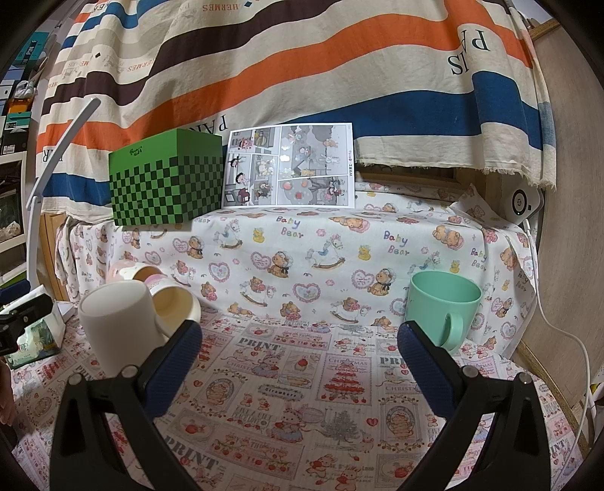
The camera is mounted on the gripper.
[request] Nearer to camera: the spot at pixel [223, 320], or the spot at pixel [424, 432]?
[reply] spot at pixel [424, 432]
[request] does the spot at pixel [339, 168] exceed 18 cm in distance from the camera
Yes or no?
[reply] yes
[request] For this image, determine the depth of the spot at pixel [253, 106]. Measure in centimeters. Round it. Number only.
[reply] 36
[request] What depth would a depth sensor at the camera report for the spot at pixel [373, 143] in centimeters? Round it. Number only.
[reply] 32
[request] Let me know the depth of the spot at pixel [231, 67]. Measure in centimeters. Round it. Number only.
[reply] 33
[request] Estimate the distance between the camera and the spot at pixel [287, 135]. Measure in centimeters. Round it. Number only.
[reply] 37
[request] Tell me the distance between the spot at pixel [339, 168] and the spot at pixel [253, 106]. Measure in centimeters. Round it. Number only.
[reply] 20
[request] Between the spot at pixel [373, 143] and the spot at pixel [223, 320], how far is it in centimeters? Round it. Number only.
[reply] 35
